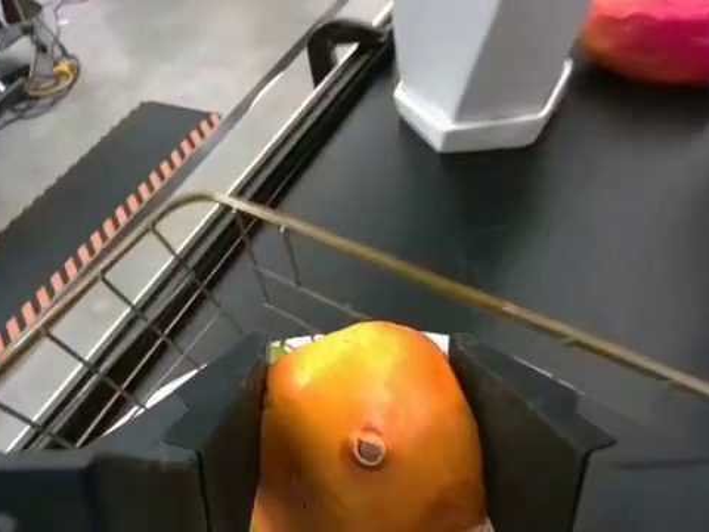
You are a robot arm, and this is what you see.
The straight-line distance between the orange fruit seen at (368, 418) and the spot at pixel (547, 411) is three centimetres.
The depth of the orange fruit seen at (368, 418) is eight centimetres.
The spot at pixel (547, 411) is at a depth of eight centimetres.
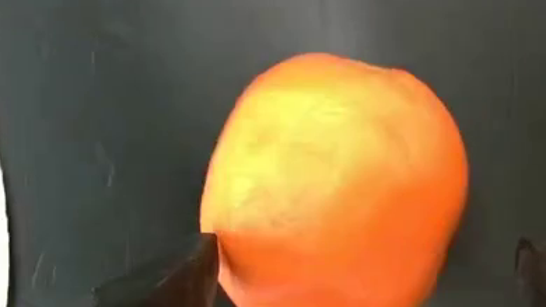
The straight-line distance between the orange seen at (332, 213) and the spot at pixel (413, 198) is two centimetres.
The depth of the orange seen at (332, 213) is nine centimetres.
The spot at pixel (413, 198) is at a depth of nine centimetres.
